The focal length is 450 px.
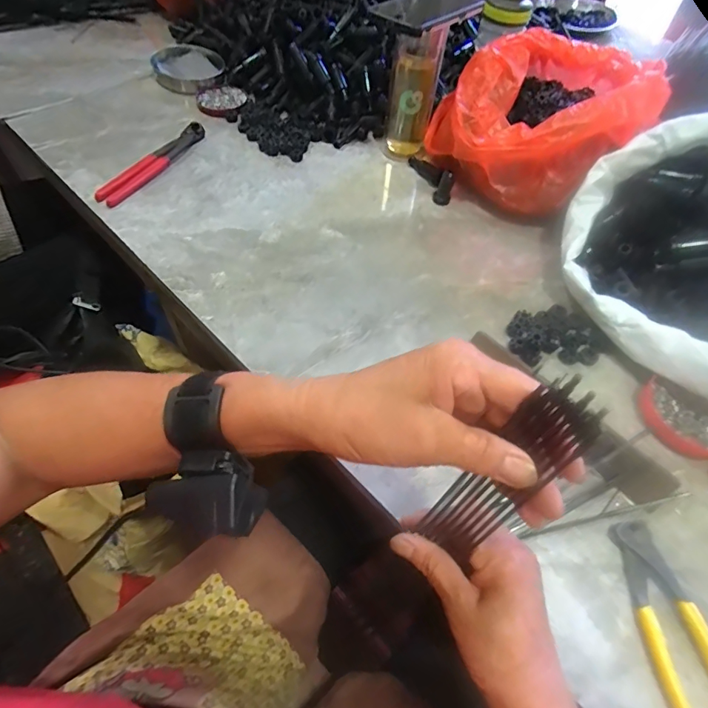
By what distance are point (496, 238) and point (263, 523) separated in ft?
1.53

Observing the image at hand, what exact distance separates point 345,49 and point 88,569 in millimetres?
987

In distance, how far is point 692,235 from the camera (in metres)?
0.49

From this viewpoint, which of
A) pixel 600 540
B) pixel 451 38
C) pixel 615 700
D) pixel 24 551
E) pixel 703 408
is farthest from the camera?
pixel 24 551

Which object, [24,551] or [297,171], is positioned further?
[24,551]

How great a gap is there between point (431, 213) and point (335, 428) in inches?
18.25

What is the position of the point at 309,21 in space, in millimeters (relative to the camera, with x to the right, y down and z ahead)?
(-74, -556, 757)

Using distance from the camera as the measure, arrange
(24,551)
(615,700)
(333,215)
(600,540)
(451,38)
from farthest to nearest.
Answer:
(24,551) → (451,38) → (333,215) → (600,540) → (615,700)

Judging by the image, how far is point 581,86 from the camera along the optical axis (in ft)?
2.25

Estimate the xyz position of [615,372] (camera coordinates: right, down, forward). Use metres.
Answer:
(0.279, 0.019, 0.483)

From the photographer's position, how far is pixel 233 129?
2.308ft

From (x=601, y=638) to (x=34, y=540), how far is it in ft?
4.01

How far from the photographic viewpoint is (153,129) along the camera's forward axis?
2.257ft

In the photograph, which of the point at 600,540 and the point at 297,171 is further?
the point at 297,171

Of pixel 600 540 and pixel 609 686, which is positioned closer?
pixel 609 686

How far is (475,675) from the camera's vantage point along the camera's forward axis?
0.27 m

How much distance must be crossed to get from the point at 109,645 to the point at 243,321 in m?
0.34

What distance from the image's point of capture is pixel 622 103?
0.51m

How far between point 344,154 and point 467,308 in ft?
1.11

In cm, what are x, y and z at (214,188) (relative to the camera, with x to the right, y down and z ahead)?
(-19.2, -22.8, 62.3)

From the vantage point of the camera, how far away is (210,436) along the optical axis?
0.27 meters

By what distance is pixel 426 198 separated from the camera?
635mm

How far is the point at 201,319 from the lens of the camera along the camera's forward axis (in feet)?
1.61
